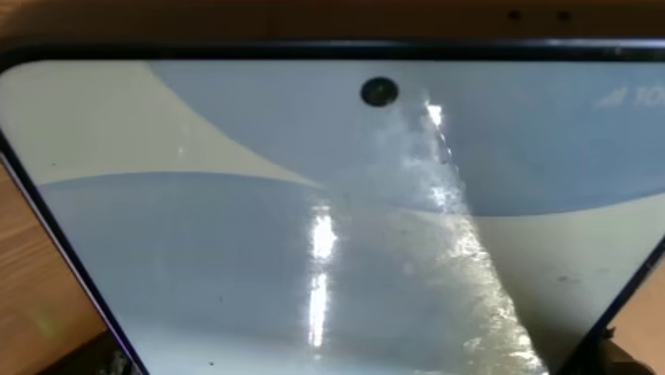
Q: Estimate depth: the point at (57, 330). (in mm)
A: 435 millimetres
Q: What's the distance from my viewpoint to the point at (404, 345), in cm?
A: 8.8 centimetres
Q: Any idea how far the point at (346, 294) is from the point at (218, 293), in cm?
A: 1.9 centimetres
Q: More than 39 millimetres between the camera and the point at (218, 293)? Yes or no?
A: yes
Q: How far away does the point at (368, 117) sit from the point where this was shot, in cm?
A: 5.5 centimetres
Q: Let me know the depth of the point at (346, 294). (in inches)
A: 3.1 inches
